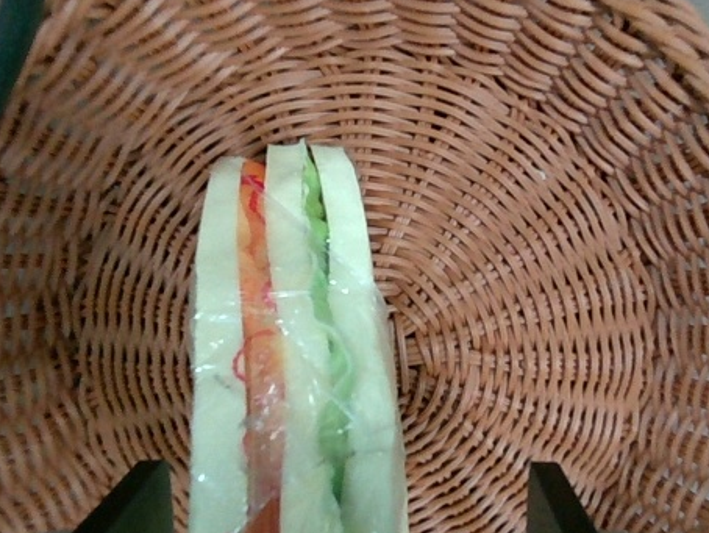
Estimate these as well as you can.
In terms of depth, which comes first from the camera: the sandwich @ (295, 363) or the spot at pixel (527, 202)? sandwich @ (295, 363)
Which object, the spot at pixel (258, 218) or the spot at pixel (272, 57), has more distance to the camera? spot at pixel (272, 57)
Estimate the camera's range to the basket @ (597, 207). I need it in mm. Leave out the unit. 213
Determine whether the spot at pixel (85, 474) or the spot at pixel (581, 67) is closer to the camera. spot at pixel (581, 67)
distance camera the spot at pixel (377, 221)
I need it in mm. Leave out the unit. 218
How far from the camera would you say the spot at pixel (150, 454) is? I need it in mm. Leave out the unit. 232
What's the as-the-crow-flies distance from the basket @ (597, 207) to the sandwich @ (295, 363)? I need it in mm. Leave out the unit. 129
